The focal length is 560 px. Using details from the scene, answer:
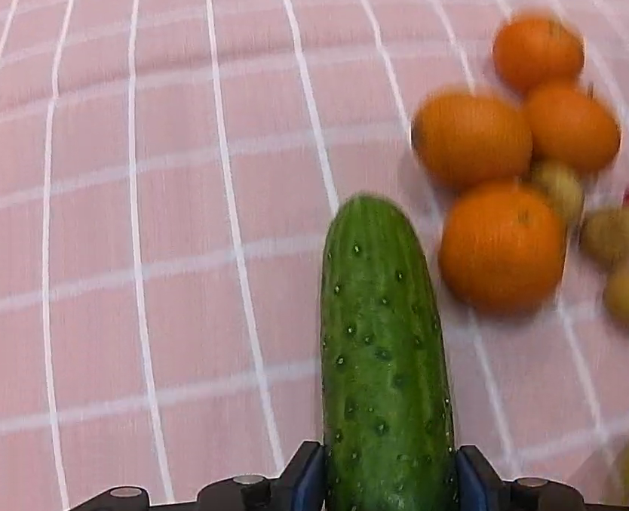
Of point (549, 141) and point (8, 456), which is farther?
point (549, 141)

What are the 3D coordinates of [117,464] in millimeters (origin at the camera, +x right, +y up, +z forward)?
(-68, -67, 170)

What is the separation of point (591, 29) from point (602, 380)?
204 mm

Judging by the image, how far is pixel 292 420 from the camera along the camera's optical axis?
178 mm

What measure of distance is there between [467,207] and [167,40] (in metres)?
0.17

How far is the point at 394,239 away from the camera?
158 mm

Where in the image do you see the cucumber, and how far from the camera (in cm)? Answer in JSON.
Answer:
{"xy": [385, 393], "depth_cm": 13.1}

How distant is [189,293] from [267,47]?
0.12 meters

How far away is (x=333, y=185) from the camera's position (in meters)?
0.22

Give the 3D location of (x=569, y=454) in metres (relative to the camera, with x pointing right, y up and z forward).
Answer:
(0.089, -0.069, 0.174)

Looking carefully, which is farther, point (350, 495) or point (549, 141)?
point (549, 141)

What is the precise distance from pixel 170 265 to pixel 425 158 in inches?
3.86

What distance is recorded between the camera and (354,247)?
157 millimetres

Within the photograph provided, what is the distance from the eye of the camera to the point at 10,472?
0.17 metres

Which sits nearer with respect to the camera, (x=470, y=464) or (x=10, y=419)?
(x=470, y=464)

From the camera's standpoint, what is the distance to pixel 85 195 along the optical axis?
214 millimetres

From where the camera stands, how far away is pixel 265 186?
8.51 inches

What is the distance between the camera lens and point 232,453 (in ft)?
0.57
